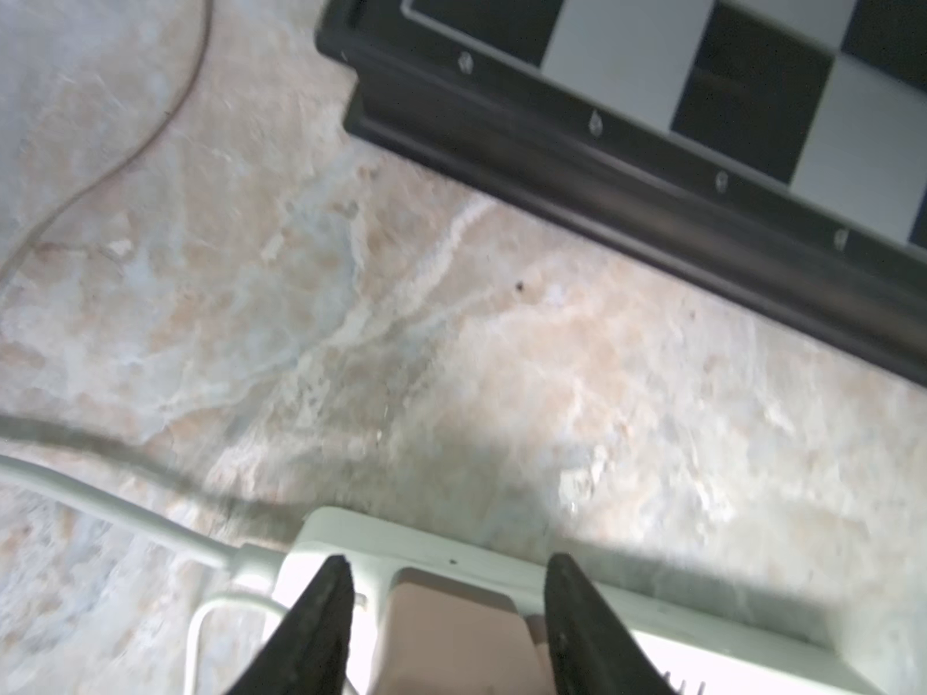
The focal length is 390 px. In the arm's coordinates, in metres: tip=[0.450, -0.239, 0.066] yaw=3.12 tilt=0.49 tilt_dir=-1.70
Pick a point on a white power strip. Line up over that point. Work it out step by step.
White power strip: pixel (721, 657)
Where the gripper would land: (438, 497)
Gap right in the picture: about 0.093 m
Gap up in the picture: about -0.043 m
Picture right, in the arm's axes = (cos(yaw), sin(yaw)) = (cos(3.12), sin(3.12)) = (-1.000, 0.022)
Picture up, in the arm's axes = (-sin(yaw), cos(yaw)) = (-0.022, -1.000)
Move = gap right * picture right + gap up * picture up = 0.093 * (-1.000, 0.022) + (-0.043) * (-0.022, -1.000) = (-0.092, 0.045) m
Goal = tip + move = (0.450, -0.239) + (-0.092, 0.045) = (0.358, -0.194) m
Length of the move = sqrt((-0.092)^2 + 0.045^2) = 0.102 m
Lined up to begin with (within 0.02 m)? 0.102 >= 0.02, so no
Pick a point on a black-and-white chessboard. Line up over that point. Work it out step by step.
Black-and-white chessboard: pixel (845, 99)
Where the gripper would land: (438, 497)
Gap right in the picture: about 0.120 m
Gap up in the picture: about 0.121 m
Picture right, in the arm's axes = (cos(yaw), sin(yaw)) = (cos(3.12), sin(3.12)) = (-1.000, 0.022)
Picture up, in the arm's axes = (-sin(yaw), cos(yaw)) = (-0.022, -1.000)
Move = gap right * picture right + gap up * picture up = 0.120 * (-1.000, 0.022) + 0.121 * (-0.022, -1.000) = (-0.123, -0.118) m
Goal = tip + move = (0.450, -0.239) + (-0.123, -0.118) = (0.327, -0.357) m
Length of the move = sqrt((-0.123)^2 + (-0.118)^2) = 0.170 m
Lined up to begin with (within 0.02 m)? 0.170 >= 0.02, so no
